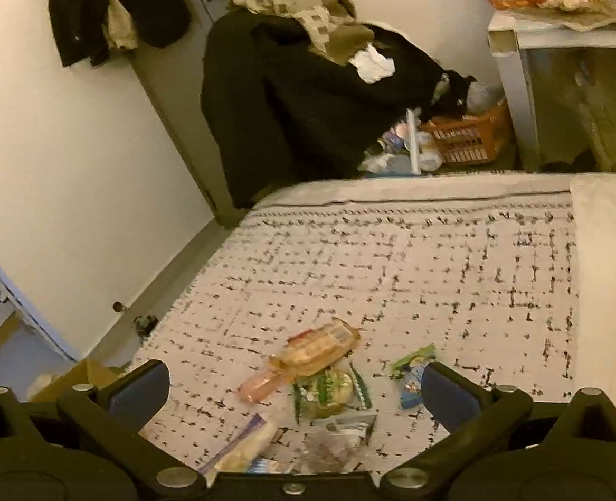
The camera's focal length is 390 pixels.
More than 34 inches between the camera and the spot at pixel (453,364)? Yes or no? No.
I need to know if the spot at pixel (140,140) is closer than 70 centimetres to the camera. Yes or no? No.
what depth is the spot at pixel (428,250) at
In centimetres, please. Approximately 50.0 centimetres.
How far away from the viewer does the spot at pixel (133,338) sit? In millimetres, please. Approximately 1436 millimetres.
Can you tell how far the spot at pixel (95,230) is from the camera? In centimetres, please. Approximately 139.0 centimetres.
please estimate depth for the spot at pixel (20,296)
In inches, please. Approximately 46.6 inches.
